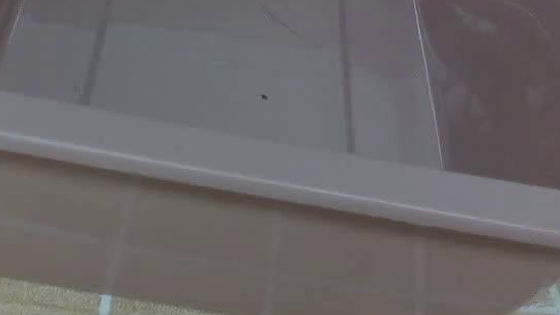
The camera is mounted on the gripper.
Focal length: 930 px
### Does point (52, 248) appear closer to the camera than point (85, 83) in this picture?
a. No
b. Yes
b. Yes

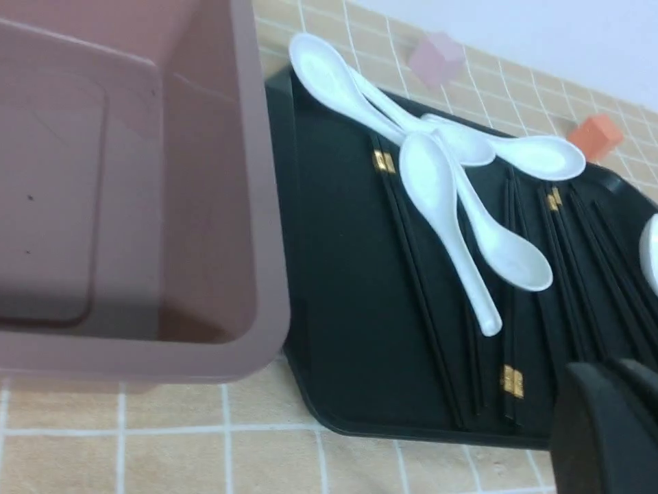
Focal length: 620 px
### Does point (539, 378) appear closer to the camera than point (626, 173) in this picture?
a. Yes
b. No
a. Yes

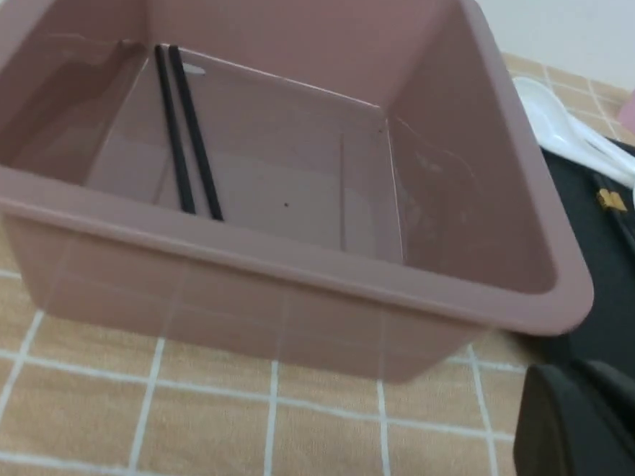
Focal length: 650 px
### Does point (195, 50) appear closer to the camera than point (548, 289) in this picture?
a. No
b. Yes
a. No

